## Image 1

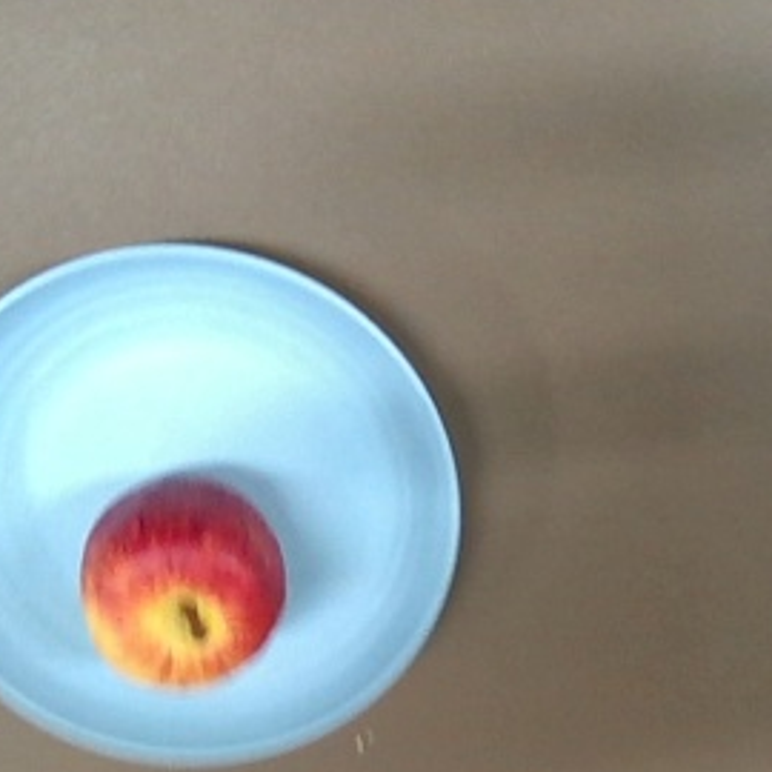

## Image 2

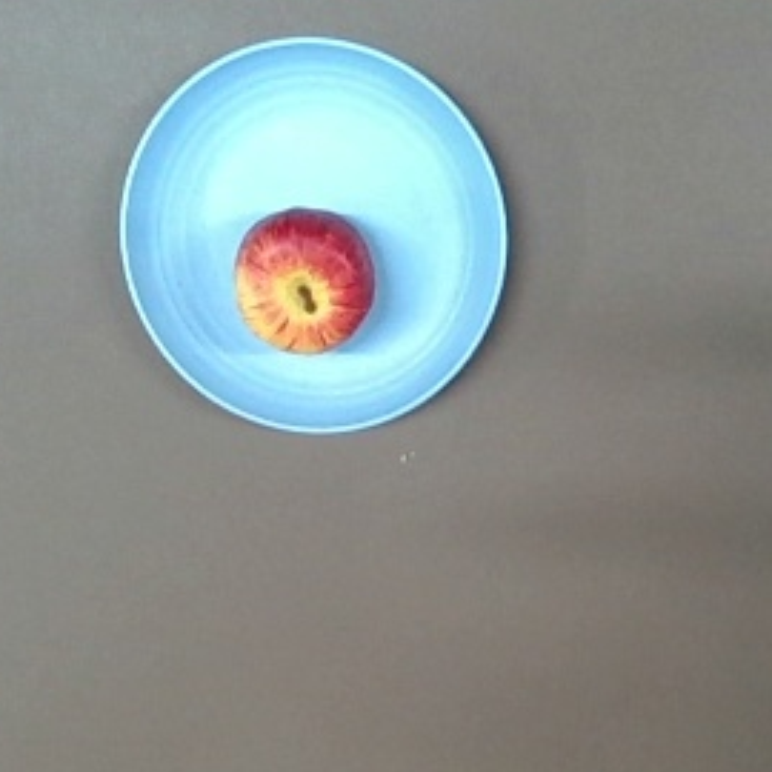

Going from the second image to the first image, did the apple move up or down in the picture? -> down
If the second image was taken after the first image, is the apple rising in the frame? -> yes
